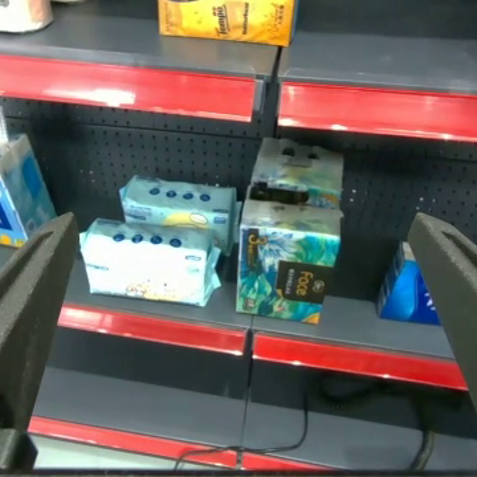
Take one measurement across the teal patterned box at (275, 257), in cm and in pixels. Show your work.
Actual size: about 13.0 cm
Endpoints: (239, 251), (332, 267)
Apparent size = sqrt((332 - 239)^2 + (267 - 251)^2) = 94 px
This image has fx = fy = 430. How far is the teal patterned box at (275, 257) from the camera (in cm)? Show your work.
Depth = focal length * actual size / apparent size = 430 * 13.0 / 94 = 59.5 cm
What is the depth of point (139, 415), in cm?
95.0
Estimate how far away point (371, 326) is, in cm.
69.3
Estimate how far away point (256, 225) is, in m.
0.580
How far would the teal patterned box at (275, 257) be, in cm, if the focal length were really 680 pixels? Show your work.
Depth = focal length * actual size / apparent size = 680 * 13.0 / 94 = 94.0 cm
